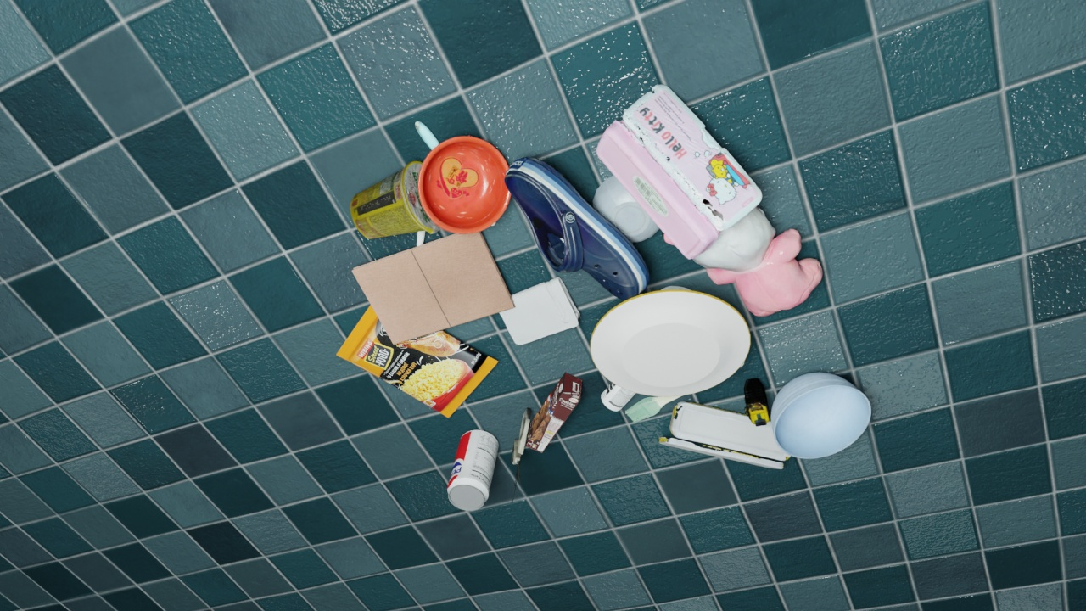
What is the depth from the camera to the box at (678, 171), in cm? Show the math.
Edges: (624, 110), (727, 230)
Physical size parallel to the image plane ≈ 20.2 cm
Size in pixels = √((727 - 624)² + (230 - 110)²) = 158 px
Focal length ≈ 780 px
Depth = focal length × physical size / size in pixels = 780 × 20.2 / 158 = 99.7 cm
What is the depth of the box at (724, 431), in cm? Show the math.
Edges: (669, 429), (791, 457)
Physical size parallel to the image plane ≈ 20.9 cm
Size in pixels = √((791 - 669)² + (457 - 429)²) = 125 px
Depth = focal length × physical size / size in pixels = 780 × 20.9 / 125 = 130.4 cm
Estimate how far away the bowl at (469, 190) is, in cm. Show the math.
Edges: (464, 136), (464, 234)
Physical size parallel to the image plane ≈ 13.3 cm
Size in pixels = 234 - 136 = 98 px
Depth = focal length × physical size / size in pixels = 780 × 13.3 / 98 = 105.9 cm
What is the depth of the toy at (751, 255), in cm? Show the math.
Edges: (730, 227), (801, 303)
Physical size parallel to the image plane ≈ 14.2 cm
Size in pixels = √((801 - 730)² + (303 - 227)²) = 104 px
Depth = focal length × physical size / size in pixels = 780 × 14.2 / 104 = 106.5 cm
